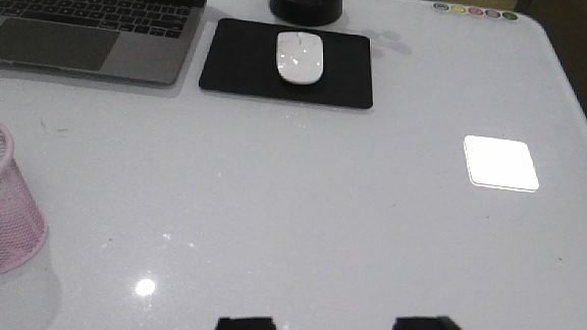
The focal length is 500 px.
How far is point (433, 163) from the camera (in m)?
0.558
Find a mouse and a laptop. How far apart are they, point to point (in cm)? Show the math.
Mouse: pixel (300, 49), depth ~ 62.5 cm
Laptop: pixel (112, 33), depth ~ 62.2 cm
Offset in the image plane ~ 23.1 cm
Depth offset = 62.5 - 62.2 = 0.3 cm
Straight-line distance = sqrt(offset in the image plane**2 + depth offset**2) = sqrt(23.1**2 + 0.3**2) = 23.1 cm
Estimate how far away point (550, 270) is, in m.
0.482
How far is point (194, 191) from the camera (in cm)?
49.0
